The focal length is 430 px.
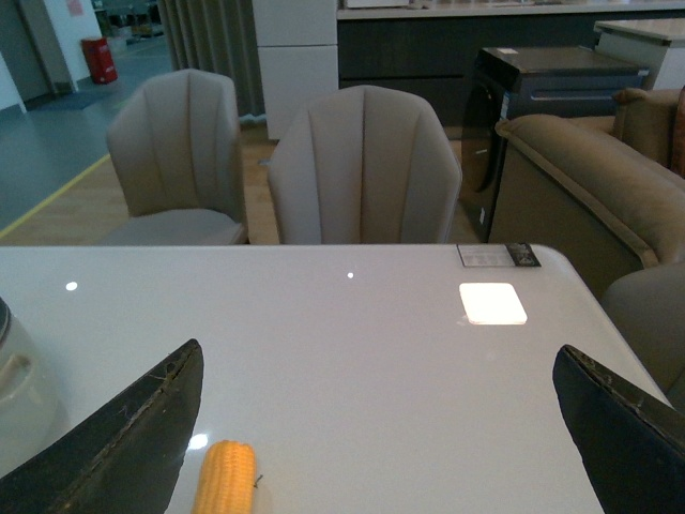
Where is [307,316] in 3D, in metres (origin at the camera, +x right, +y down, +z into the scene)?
(-0.053, 0.082, 0.650)

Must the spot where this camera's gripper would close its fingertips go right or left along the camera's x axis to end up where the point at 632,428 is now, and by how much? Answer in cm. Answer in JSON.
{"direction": "right", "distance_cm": 4.4}

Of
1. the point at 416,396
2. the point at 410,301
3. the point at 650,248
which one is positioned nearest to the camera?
the point at 416,396

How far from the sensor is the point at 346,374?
550mm

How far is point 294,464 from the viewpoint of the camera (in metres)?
0.43

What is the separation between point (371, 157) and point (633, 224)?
25.75 inches

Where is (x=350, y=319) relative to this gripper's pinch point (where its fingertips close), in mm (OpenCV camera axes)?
(4, 64, 541)

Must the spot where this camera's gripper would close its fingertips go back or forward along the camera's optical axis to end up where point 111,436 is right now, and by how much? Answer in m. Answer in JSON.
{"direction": "back", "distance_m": 0.032}

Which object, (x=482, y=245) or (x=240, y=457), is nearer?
(x=240, y=457)

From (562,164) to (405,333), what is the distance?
1038 millimetres

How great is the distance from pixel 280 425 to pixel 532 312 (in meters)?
0.42

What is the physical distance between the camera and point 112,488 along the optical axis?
67 millimetres

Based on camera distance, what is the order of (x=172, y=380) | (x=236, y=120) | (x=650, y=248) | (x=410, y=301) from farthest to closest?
(x=236, y=120)
(x=650, y=248)
(x=410, y=301)
(x=172, y=380)

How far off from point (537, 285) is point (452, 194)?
373 mm

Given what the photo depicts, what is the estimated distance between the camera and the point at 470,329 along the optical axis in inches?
24.49

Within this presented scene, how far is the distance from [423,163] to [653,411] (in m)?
1.00

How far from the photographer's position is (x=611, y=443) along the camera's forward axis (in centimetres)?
8.1

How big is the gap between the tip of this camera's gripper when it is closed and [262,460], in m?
0.39

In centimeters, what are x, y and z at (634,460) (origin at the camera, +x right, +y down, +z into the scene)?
(5.2, 3.6, 7.6)

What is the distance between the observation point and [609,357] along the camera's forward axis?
575mm

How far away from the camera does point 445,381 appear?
540 mm

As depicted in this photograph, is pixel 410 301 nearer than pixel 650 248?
Yes

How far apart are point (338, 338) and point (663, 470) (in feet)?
1.79

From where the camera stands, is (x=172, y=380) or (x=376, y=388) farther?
(x=376, y=388)

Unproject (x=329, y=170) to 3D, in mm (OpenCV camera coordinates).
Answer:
(-34, -226, 1057)

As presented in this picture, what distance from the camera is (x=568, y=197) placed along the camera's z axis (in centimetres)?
130.9

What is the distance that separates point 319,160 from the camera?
3.436 feet
